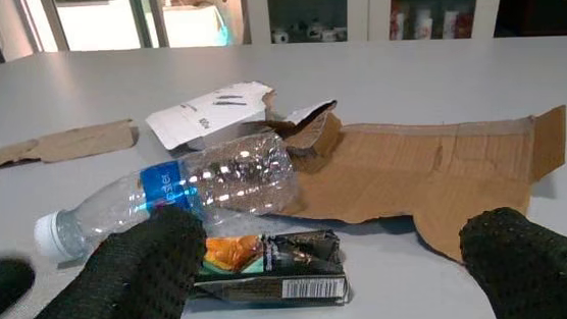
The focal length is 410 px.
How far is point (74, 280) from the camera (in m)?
0.07
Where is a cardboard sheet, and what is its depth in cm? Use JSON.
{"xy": [440, 175], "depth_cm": 29.4}
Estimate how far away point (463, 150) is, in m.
0.31
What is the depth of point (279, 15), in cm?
116.4
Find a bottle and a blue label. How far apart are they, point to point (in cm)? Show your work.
Bottle: at (226, 182), depth ≈ 24.7 cm
Blue label: at (163, 185), depth ≈ 23.6 cm
Offset in the image plane ≈ 3.4 cm
Depth offset = 24.7 − 23.6 = 1.1 cm
Straight-line distance = √(offset in the image plane² + depth offset²) = √(3.4² + 1.1²) = 3.6 cm
